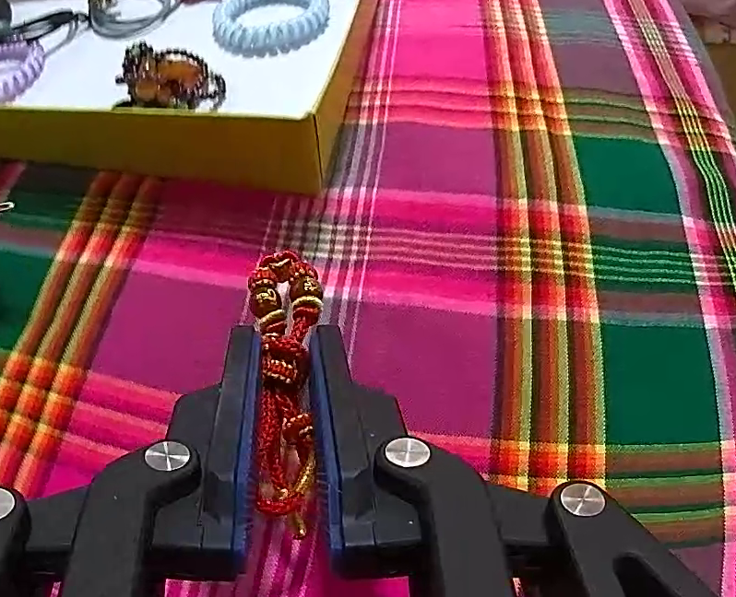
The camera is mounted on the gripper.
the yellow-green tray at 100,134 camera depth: 17 cm
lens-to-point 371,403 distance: 10 cm
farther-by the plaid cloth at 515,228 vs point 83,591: 12 cm
